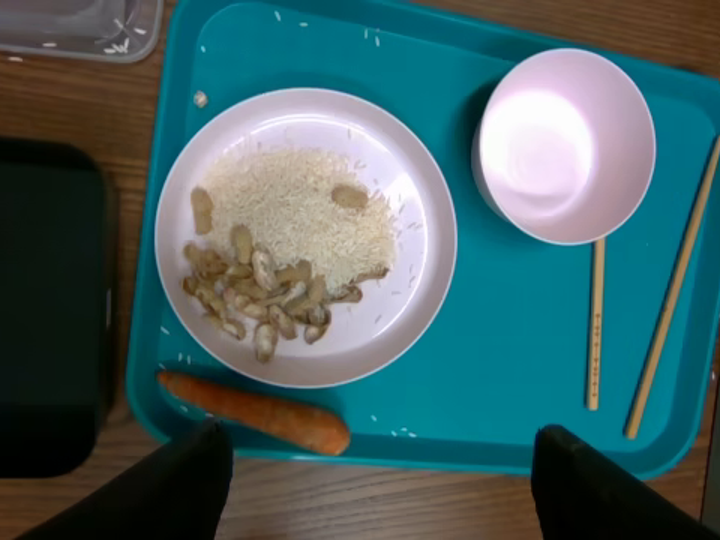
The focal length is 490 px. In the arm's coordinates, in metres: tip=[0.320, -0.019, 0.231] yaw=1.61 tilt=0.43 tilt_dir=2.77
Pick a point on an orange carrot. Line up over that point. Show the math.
Orange carrot: pixel (297, 422)
Where the gripper would land: (319, 303)
Offset right in the picture ~ -0.014 m
Offset up in the picture ~ -0.074 m
Picture right, in the arm's axes = (cos(yaw), sin(yaw)) = (cos(1.61), sin(1.61)) = (-0.039, 0.999)
Picture up, in the arm's axes = (-sin(yaw), cos(yaw)) = (-0.999, -0.039)
Move = offset right * picture right + offset up * picture up = -0.014 * (-0.039, 0.999) + (-0.074) * (-0.999, -0.039) = (0.074, -0.011) m
New position = tip + move = (0.320, -0.019) + (0.074, -0.011) = (0.394, -0.030) m
Length of the move = sqrt(0.074**2 + (-0.011)**2) = 0.075 m
Lined up before the move (within 0.02 m)? 0.075 >= 0.02, so no
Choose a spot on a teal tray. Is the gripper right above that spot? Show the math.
Teal tray: pixel (488, 381)
Where the gripper would land: (319, 303)
Offset right in the picture ~ 0.122 m
Offset up in the picture ~ -0.061 m
Picture right, in the arm's axes = (cos(yaw), sin(yaw)) = (cos(1.61), sin(1.61)) = (-0.039, 0.999)
Picture up, in the arm's axes = (-sin(yaw), cos(yaw)) = (-0.999, -0.039)
Move = offset right * picture right + offset up * picture up = 0.122 * (-0.039, 0.999) + (-0.061) * (-0.999, -0.039) = (0.056, 0.124) m
New position = tip + move = (0.320, -0.019) + (0.056, 0.124) = (0.376, 0.105) m
Length of the move = sqrt(0.056**2 + 0.124**2) = 0.136 m
Lined up (within 0.02 m)? 0.136 >= 0.02, so no
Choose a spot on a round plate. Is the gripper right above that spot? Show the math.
Round plate: pixel (300, 117)
Where the gripper would land: (319, 303)
Offset right in the picture ~ -0.011 m
Offset up in the picture ~ 0.117 m
Picture right, in the arm's axes = (cos(yaw), sin(yaw)) = (cos(1.61), sin(1.61)) = (-0.039, 0.999)
Picture up, in the arm's axes = (-sin(yaw), cos(yaw)) = (-0.999, -0.039)
Move = offset right * picture right + offset up * picture up = -0.011 * (-0.039, 0.999) + 0.117 * (-0.999, -0.039) = (-0.116, -0.016) m
New position = tip + move = (0.320, -0.019) + (-0.116, -0.016) = (0.204, -0.035) m
Length of the move = sqrt((-0.116)**2 + (-0.016)**2) = 0.117 m
Lined up (within 0.02 m)? 0.117 >= 0.02, so no
